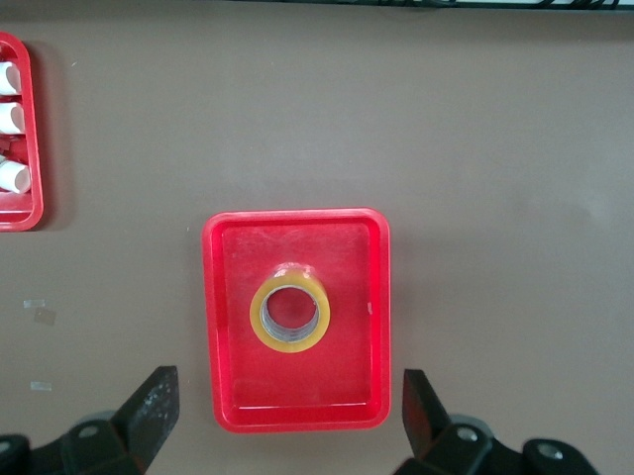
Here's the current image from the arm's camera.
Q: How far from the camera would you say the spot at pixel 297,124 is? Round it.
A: Maybe 55 cm.
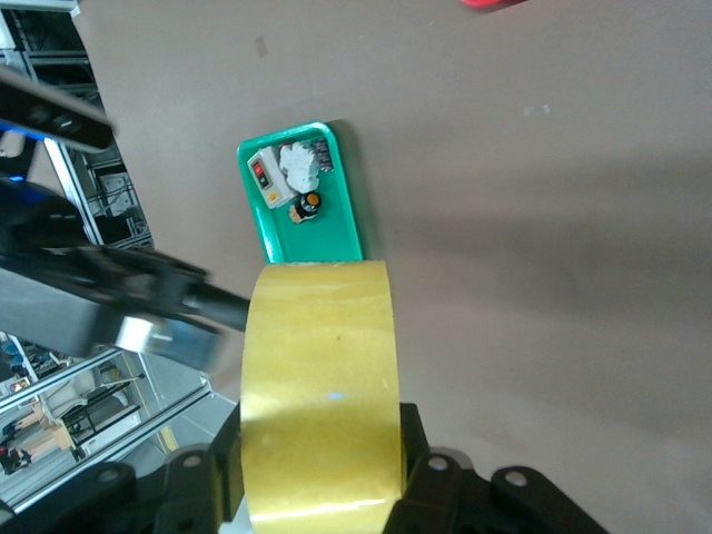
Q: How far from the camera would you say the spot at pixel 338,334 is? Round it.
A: Maybe 14 cm.
